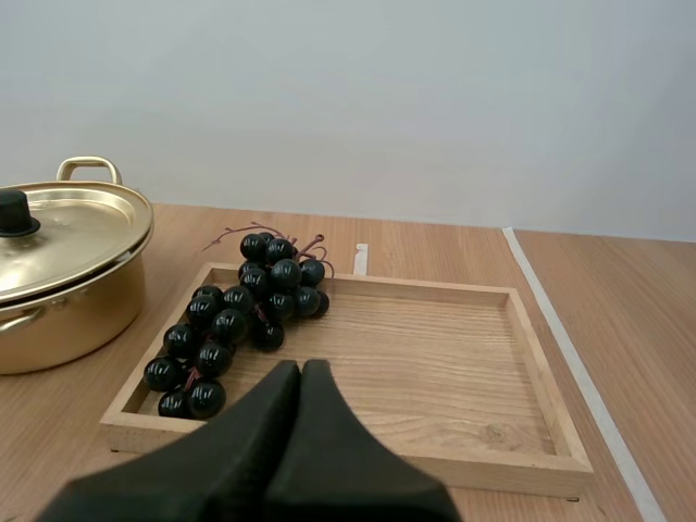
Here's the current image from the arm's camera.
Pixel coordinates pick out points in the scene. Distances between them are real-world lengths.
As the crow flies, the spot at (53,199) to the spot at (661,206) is 592 millimetres.
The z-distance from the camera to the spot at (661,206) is 454 millimetres.
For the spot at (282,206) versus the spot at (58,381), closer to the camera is the spot at (58,381).
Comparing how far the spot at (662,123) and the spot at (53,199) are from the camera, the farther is the spot at (662,123).
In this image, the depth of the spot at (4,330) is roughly 235 millimetres.
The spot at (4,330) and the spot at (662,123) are 556 millimetres apart.
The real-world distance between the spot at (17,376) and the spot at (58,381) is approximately 27 millimetres.
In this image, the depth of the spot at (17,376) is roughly 275 millimetres.
